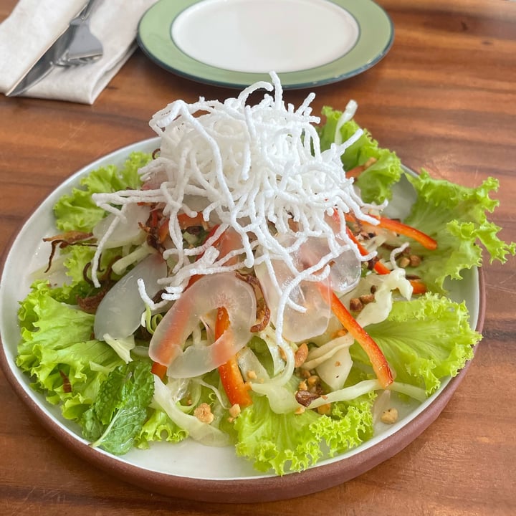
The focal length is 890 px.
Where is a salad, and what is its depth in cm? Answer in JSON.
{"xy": [253, 285], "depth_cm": 48.9}
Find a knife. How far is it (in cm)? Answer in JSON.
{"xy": [46, 61], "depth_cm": 73.8}
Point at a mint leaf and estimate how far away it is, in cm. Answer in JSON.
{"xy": [120, 408], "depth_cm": 44.9}
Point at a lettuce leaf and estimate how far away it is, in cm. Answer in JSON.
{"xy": [300, 433], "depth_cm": 44.5}
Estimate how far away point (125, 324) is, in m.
0.490
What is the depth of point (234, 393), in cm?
47.0
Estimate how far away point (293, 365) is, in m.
0.480
